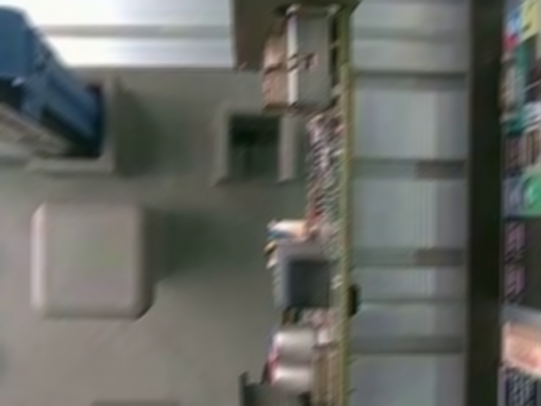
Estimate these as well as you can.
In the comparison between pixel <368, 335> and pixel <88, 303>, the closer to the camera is pixel <88, 303>.
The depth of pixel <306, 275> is 14 centimetres.
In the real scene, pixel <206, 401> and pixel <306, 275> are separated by 20 centimetres, point to point.
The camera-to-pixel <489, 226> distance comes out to 31 centimetres.
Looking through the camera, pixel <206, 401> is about 31 centimetres away.
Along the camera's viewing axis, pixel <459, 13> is 33 centimetres out.
